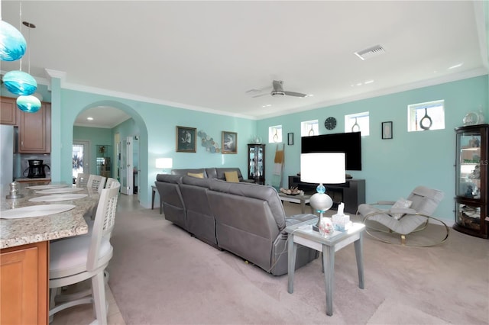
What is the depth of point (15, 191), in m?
1.965
